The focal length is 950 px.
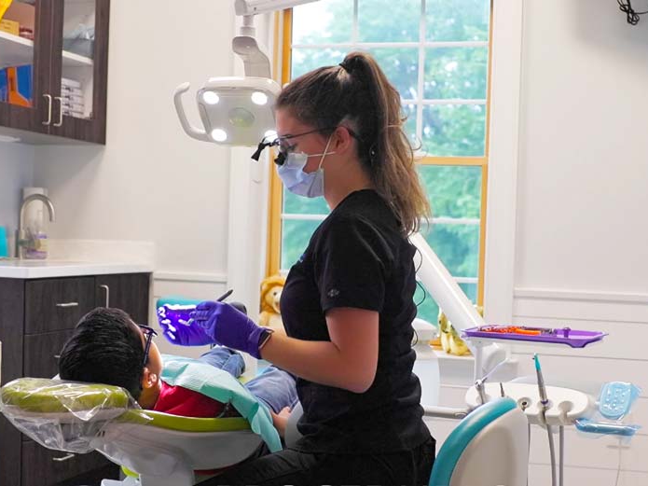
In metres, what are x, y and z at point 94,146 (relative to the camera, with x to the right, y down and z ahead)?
(-0.99, -0.42, 4.07)

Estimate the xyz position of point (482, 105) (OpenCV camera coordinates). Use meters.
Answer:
(0.64, -0.55, 3.82)

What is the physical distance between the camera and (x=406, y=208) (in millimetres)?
1684

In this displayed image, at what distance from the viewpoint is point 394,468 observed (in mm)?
1601

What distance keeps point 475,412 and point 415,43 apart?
2485 mm

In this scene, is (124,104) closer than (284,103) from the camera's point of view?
No

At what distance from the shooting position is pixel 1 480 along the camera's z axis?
129 inches

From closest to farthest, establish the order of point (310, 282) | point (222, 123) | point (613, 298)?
point (310, 282), point (222, 123), point (613, 298)

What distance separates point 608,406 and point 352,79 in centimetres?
97

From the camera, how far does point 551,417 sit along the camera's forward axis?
2.10 meters

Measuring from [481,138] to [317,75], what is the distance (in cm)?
225

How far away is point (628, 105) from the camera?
355 cm

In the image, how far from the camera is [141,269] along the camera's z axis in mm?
3887

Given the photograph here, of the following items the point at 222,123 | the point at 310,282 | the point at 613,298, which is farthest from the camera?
the point at 613,298

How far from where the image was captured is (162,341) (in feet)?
12.8

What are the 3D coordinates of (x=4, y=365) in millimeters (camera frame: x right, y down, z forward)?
(-1107, 423, 3240)

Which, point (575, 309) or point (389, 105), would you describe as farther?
point (575, 309)

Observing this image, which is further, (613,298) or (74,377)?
(613,298)

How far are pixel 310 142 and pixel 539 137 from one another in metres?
2.12

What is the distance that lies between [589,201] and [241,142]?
182 centimetres

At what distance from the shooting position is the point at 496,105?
3.63 meters

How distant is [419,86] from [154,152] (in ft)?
3.76

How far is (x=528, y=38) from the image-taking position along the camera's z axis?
363cm
